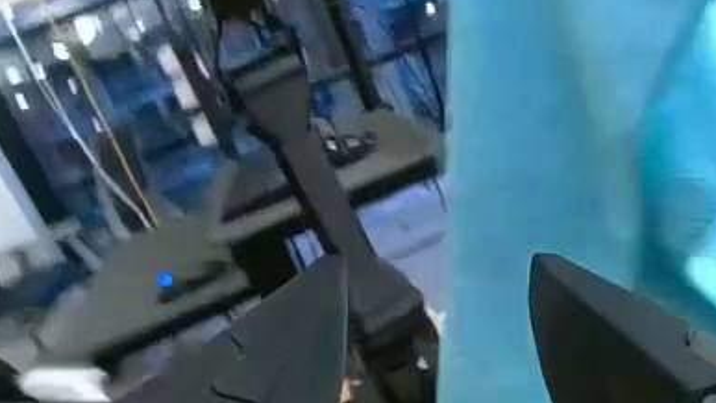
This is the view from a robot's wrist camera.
Of the point at column 139, row 191 and the point at column 154, row 278, which has the smaller depth? Answer in JSON. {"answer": "point at column 154, row 278"}
Determine the distance from the point at column 39, row 8 to the point at column 413, row 206. Measure in centimetres. Answer in JSON. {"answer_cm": 227}
Tell me which of the point at column 637, row 309 and the point at column 49, row 34 is more distant from the lens. Answer in JSON. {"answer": "point at column 49, row 34"}
Measure the point at column 637, row 309 to the point at column 49, row 34, straight line. Measure in centimetres. Answer in JSON. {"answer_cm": 356}
distance the point at column 139, row 191 and the point at column 300, row 119
Measure in centimetres. Answer in JSON. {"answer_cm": 244}
